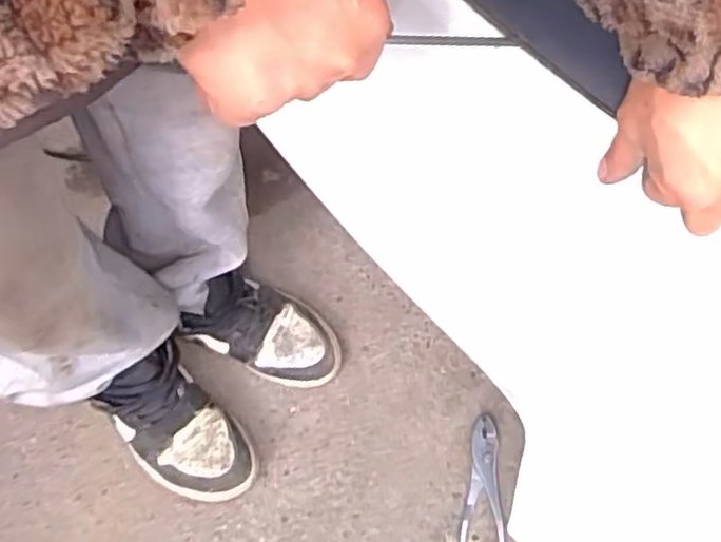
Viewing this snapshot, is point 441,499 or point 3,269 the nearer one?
point 3,269

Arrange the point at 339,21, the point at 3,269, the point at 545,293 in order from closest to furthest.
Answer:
the point at 339,21, the point at 3,269, the point at 545,293

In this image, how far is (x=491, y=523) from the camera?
0.817 m

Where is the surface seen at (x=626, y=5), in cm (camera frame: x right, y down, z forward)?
(10.9, -10.9, 28.4)

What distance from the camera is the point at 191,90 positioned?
0.559 metres

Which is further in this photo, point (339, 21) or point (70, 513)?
point (70, 513)

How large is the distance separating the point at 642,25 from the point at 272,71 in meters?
0.153

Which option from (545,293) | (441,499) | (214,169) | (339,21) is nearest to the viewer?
(339,21)

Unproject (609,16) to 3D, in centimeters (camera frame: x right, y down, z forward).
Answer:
(10.5, -10.7, 29.2)

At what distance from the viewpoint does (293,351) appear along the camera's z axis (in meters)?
0.876

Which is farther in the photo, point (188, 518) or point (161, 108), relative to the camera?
point (188, 518)

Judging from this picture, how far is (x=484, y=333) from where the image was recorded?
0.559 meters

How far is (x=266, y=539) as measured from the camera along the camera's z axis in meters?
0.833

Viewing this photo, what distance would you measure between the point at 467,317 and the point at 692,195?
0.248 metres

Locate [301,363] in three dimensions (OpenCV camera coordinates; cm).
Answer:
(-6.7, 10.8, 88.3)

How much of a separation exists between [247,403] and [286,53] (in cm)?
65.7

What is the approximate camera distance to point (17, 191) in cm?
47.5

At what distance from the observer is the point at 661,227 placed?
1.625 feet

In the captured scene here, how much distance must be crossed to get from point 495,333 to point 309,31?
32.0 centimetres

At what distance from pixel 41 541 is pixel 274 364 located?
0.985ft

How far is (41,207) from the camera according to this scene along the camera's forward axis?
49.0 cm

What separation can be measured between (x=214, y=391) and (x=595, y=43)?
2.105 feet

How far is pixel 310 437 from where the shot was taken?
2.887 ft
